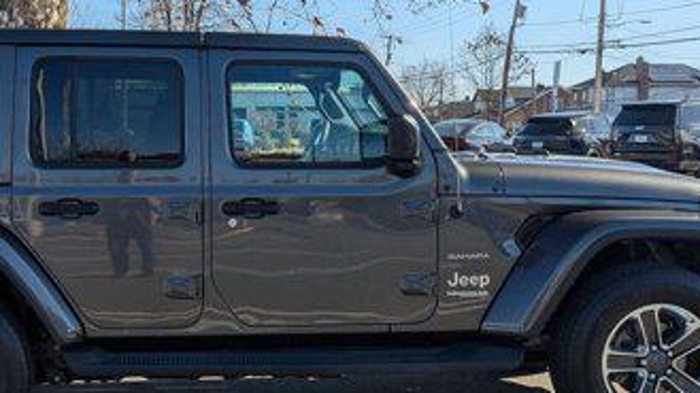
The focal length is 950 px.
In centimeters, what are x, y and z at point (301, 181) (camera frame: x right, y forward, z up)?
(-23, 444, 7)

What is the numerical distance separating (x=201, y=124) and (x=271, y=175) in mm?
408

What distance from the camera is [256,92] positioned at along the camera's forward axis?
4520 millimetres

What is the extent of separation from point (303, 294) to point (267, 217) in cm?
40

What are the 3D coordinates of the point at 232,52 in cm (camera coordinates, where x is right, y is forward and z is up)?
(-56, 451, 70)

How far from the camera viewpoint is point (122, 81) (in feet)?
14.3

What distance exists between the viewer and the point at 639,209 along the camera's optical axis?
4.81 meters

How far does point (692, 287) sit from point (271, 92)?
7.18ft

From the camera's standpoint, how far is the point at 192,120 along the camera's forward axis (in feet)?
14.4

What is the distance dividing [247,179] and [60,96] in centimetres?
96

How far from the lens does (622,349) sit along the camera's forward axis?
4.74 metres

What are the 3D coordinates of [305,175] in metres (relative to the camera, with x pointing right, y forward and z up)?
(-0.21, 4.46, 0.10)

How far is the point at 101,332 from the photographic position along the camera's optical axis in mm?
4325

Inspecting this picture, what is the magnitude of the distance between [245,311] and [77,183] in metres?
0.98

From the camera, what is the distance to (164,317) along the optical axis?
4.35 metres

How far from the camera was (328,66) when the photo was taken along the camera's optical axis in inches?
180

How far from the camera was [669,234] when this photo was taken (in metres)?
4.71

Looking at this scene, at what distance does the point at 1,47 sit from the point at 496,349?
274 cm
